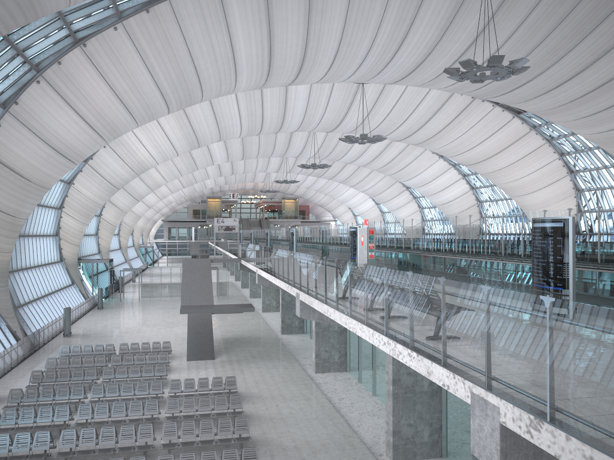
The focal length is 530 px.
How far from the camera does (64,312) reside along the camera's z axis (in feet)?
111

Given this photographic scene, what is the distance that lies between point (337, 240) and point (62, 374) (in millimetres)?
17953

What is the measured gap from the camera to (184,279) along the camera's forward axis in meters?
29.9

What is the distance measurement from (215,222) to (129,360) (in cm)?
1133

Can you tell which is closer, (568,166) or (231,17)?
(231,17)

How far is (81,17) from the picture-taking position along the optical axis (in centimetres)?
2187

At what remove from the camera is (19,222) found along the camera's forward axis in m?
29.5

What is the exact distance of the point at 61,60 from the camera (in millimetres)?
24256

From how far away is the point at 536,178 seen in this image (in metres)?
53.6

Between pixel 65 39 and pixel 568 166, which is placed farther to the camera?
pixel 568 166

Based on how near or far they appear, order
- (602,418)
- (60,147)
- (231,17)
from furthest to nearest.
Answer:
1. (60,147)
2. (231,17)
3. (602,418)

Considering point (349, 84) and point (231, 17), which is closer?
point (231, 17)

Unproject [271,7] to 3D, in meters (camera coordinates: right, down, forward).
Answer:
(-1.72, -10.95, 26.14)

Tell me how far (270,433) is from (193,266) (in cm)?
1581

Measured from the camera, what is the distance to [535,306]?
182 inches

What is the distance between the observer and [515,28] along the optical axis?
2981cm

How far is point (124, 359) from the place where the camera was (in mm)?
24988

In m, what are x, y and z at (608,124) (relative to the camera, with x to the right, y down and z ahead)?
(21.06, -7.34, 37.09)

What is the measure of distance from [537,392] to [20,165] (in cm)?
2825

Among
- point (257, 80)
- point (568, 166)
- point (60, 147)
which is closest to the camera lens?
point (60, 147)

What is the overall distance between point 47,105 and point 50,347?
13957 mm

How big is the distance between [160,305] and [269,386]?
28.5m

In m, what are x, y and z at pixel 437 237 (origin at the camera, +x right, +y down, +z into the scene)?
(4.99, 0.29, 20.35)
